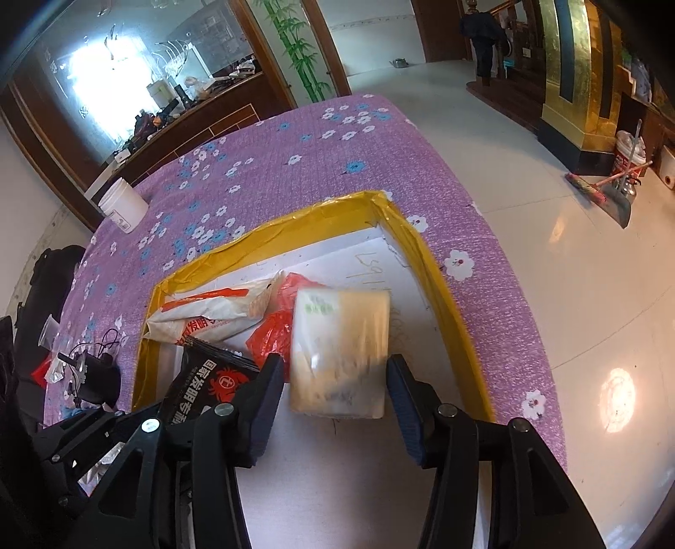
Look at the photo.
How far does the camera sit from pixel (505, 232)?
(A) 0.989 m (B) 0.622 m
A
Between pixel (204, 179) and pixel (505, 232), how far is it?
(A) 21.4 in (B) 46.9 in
B
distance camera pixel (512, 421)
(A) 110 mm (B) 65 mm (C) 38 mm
B
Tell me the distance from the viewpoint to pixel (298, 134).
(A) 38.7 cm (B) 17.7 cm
A
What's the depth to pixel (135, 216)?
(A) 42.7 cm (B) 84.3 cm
A
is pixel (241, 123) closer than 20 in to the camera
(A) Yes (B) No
B
